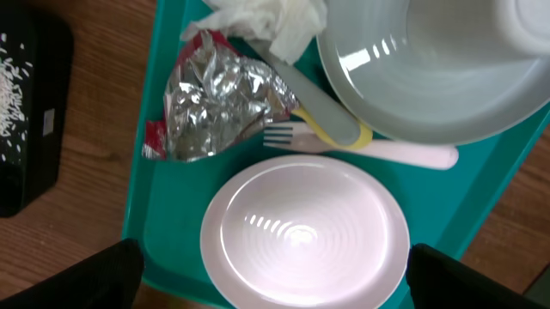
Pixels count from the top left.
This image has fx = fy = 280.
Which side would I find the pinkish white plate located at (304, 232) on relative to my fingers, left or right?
Right
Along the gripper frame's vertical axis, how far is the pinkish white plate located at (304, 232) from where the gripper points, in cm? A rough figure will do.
11 cm down
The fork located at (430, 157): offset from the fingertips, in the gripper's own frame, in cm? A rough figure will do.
13 cm to the right, 3 cm down, 13 cm forward
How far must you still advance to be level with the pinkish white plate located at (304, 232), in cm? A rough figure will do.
13 cm
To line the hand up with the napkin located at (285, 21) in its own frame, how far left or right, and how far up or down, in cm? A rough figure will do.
1 cm to the right, 7 cm up
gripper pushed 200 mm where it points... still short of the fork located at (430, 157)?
No
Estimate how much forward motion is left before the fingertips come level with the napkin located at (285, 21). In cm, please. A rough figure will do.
12 cm
